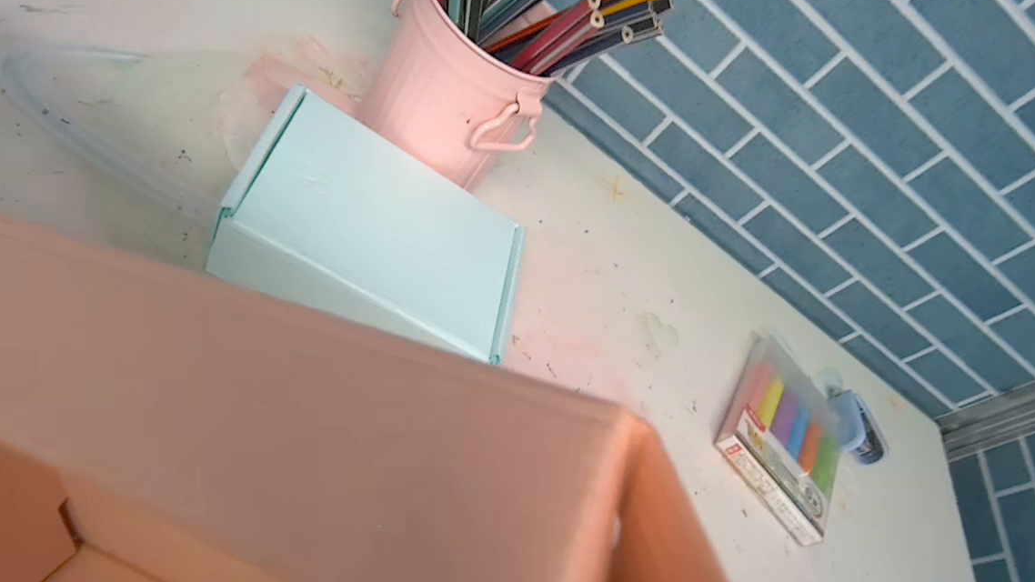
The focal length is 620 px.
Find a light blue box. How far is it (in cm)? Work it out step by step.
Location: (346, 232)
Edges: (239, 175), (519, 266)
Apparent size = √((519 − 239)² + (266 − 175)²) = 294 px
Physical size ≈ 16.0 cm
Depth = focal length × physical size / apparent size = 620 × 16.0 / 294 = 33.7 cm
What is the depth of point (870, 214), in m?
0.583
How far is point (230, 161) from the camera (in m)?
0.350
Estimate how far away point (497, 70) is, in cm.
32.0
